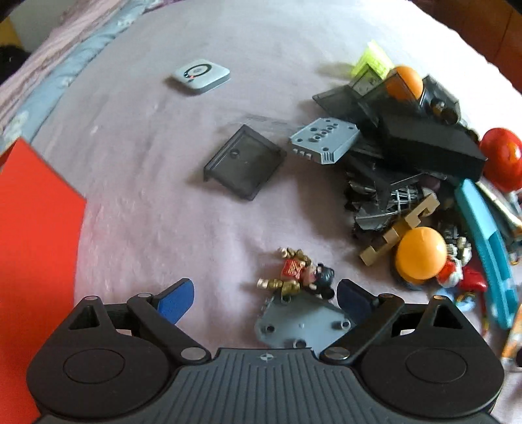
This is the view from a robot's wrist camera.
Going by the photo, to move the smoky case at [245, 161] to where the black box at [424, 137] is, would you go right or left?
right

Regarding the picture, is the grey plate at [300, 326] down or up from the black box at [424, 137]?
down

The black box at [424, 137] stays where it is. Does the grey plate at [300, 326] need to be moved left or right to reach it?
right

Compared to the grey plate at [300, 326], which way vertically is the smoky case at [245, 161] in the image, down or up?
up

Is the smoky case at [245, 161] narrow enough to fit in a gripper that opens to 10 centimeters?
yep

